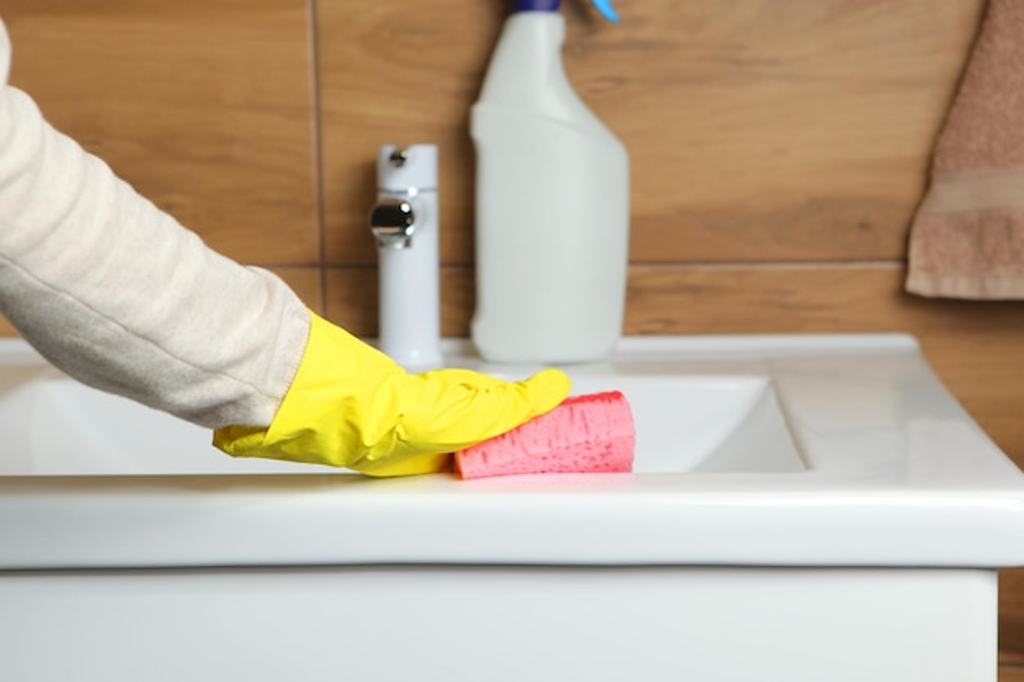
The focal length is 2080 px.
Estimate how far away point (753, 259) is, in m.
1.787
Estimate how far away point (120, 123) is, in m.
1.788
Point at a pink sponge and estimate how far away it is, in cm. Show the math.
Pixel: (560, 442)
Edge pixels: (455, 466), (632, 424)
Size in pixels = sqrt((632 - 455)**2 + (466 - 424)**2) = 182 px
Real size ~ 11.5 cm
Depth = focal length * real size / size in pixels = 2080 * 11.5 / 182 = 131.4 cm
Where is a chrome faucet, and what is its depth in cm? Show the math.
Pixel: (408, 254)
Edge pixels: (404, 148), (413, 370)
Size in pixels = sqrt((413 - 404)**2 + (370 - 148)**2) = 222 px
Real size ~ 18.2 cm
Depth = focal length * real size / size in pixels = 2080 * 18.2 / 222 = 170.5 cm
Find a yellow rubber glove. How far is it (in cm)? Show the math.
Pixel: (386, 409)
Edge pixels: (216, 432), (566, 393)
Size in pixels = sqrt((566 - 216)**2 + (432 - 393)**2) = 352 px
Real size ~ 20.8 cm
Depth = focal length * real size / size in pixels = 2080 * 20.8 / 352 = 122.9 cm
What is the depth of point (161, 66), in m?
1.775
